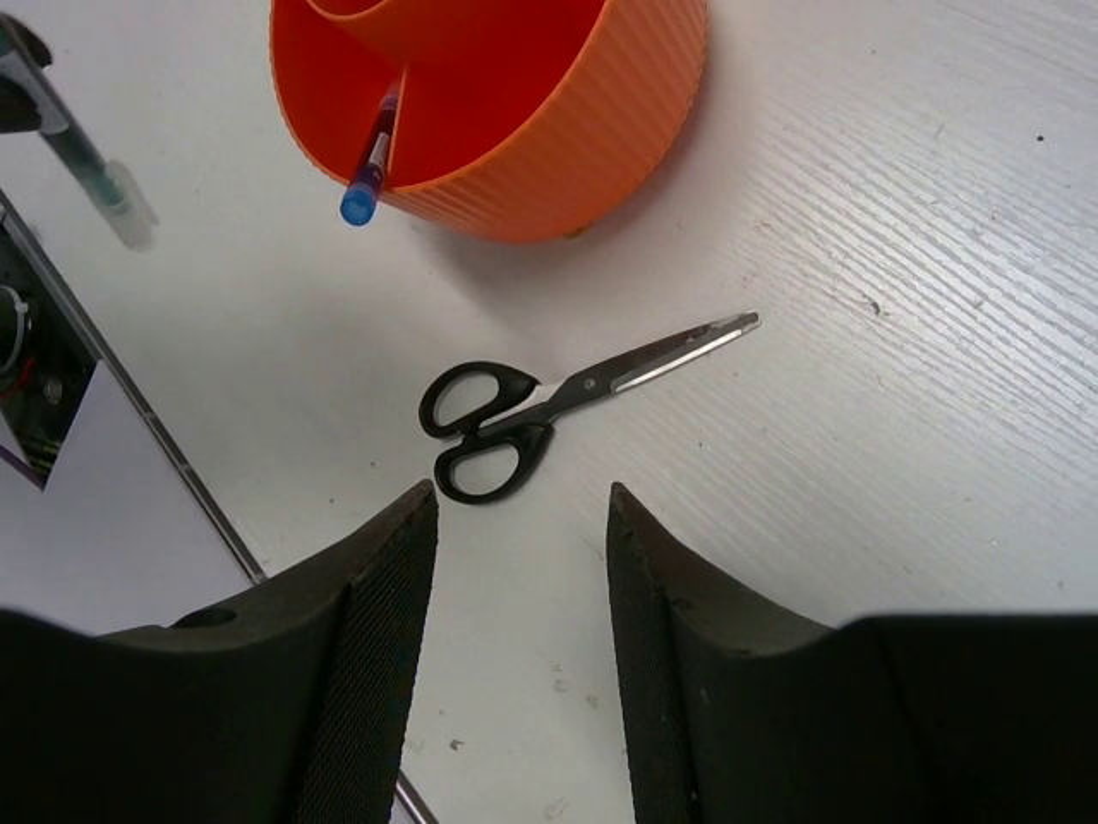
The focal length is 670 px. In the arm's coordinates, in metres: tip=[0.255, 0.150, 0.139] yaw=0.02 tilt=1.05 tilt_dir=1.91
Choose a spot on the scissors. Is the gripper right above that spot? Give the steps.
Scissors: pixel (524, 430)
Going straight down, the gripper lands at: (694, 489)
Gap right in the image ≈ -0.075 m
Gap up in the image ≈ 0.024 m
Image right, in the arm's axes = (cos(yaw), sin(yaw)) = (cos(0.02), sin(0.02)) = (1.000, 0.020)
Image up, in the arm's axes = (-sin(yaw), cos(yaw)) = (-0.020, 1.000)
Move = gap right · image right + gap up · image up = -0.075 · (1.000, 0.020) + 0.024 · (-0.020, 1.000) = (-0.075, 0.022) m
Target = tip + move = (0.255, 0.150) + (-0.075, 0.022) = (0.180, 0.172) m
Length of the move = √((-0.075)² + 0.022²) = 0.078 m
Lined up (within 0.02 m)? 0.078 ≥ 0.02, so no
